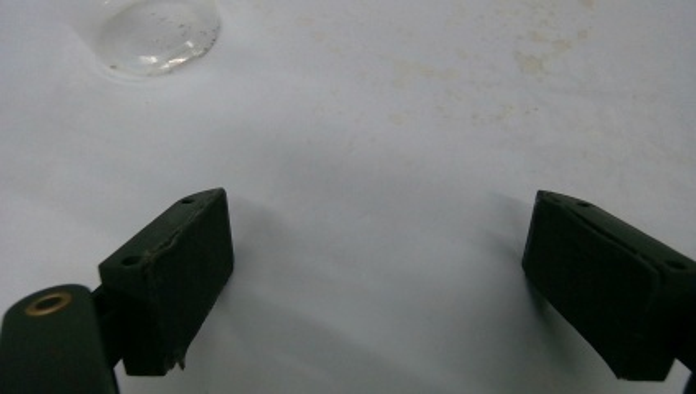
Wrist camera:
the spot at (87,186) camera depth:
4.3 inches
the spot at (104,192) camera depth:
4.3 inches
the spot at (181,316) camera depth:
2.6 inches
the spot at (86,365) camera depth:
1.8 inches
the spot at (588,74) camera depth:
5.2 inches
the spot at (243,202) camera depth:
4.3 inches
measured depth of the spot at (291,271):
3.9 inches
